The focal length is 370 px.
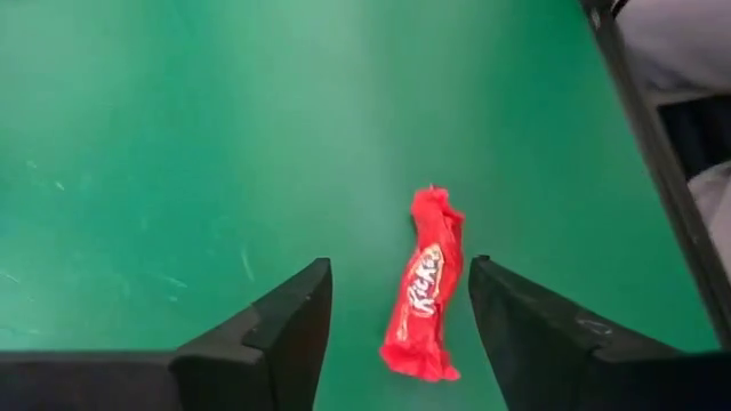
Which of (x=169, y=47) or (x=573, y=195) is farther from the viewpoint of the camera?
(x=169, y=47)

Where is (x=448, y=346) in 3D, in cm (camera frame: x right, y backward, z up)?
(4.0, -18.5, -6.9)

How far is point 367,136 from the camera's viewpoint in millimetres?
212

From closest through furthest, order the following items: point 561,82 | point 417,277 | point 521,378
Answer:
point 521,378
point 417,277
point 561,82

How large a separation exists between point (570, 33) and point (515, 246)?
0.469 feet

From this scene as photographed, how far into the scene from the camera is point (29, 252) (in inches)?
7.66

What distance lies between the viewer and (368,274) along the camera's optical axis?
0.634 ft

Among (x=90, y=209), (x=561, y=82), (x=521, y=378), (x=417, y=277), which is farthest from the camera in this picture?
(x=561, y=82)

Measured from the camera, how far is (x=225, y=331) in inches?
2.52

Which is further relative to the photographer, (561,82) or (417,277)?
(561,82)

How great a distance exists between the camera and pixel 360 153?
21.0 cm

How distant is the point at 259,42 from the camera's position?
8.94 inches

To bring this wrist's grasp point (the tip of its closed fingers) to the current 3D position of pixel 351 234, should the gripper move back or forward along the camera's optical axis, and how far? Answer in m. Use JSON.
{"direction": "forward", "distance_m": 0.089}

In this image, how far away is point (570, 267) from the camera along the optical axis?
0.641 ft

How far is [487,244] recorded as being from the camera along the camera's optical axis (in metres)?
0.198

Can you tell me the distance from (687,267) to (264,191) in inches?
9.13

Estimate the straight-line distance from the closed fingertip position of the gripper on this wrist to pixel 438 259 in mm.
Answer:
70

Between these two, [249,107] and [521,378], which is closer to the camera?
[521,378]

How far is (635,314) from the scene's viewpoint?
0.190 metres

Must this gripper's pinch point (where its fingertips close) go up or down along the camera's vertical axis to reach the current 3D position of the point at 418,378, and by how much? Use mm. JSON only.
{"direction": "down", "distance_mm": 64}

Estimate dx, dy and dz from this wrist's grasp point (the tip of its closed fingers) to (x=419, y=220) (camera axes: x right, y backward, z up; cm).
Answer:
(1.6, -8.1, 1.3)

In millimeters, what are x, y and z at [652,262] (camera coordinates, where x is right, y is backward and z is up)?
(153, -197, -28)

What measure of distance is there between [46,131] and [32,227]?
0.186 ft

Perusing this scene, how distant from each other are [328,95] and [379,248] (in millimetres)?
95

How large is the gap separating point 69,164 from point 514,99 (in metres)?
0.259

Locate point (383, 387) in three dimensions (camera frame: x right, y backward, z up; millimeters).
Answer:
(7, -180, -87)

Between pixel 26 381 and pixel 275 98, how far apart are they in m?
0.201
